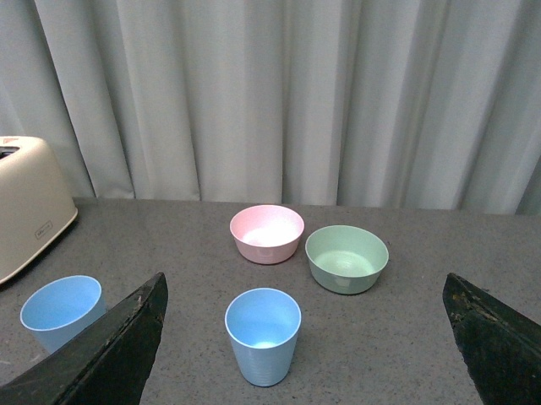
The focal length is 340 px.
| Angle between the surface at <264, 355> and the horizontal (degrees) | 85 |
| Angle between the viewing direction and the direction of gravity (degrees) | 60 |
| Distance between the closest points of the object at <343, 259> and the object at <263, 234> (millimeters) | 11 |
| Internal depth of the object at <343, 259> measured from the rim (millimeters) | 45 |
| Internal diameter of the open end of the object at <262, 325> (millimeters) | 74 |
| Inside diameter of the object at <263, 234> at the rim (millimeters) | 117 |
